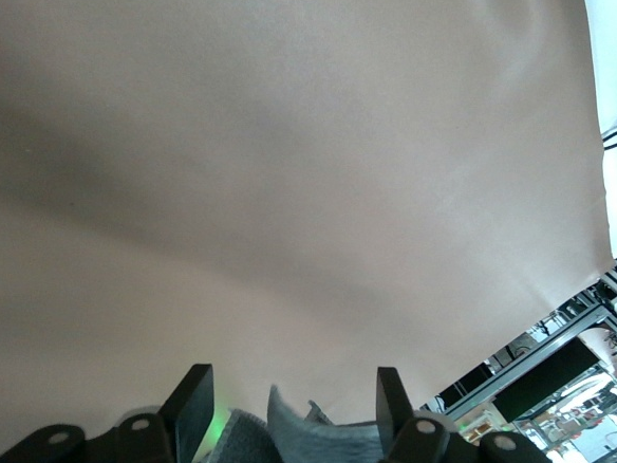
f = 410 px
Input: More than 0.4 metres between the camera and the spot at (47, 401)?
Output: Yes
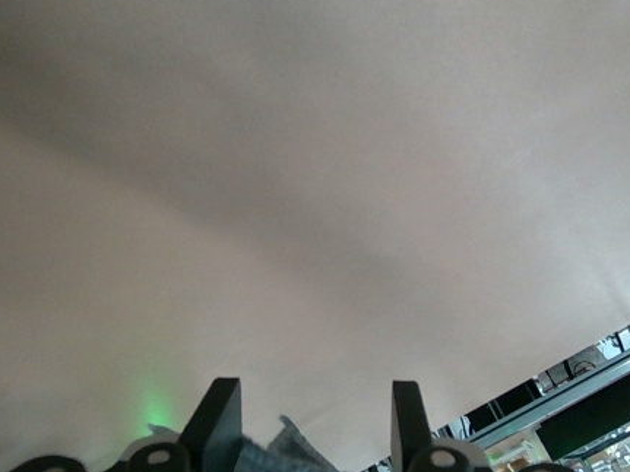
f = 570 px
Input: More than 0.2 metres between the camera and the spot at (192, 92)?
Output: Yes
